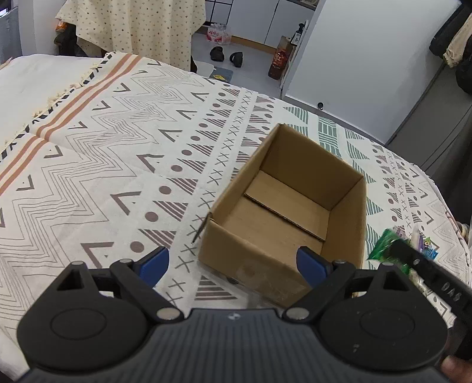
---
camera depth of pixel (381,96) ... 1.206 m
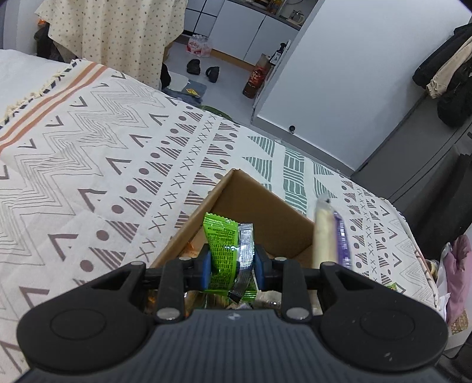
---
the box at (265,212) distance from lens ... 0.291 m
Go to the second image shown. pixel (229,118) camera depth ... 1.438 m
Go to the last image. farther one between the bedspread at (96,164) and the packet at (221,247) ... The bedspread
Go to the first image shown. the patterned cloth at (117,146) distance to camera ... 0.335 m
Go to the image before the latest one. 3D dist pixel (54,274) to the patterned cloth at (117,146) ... 0.232 m
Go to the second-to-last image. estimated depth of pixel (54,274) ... 0.186 m
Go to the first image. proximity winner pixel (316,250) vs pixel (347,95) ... Pixel (316,250)
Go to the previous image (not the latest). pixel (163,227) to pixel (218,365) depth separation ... 0.230 m
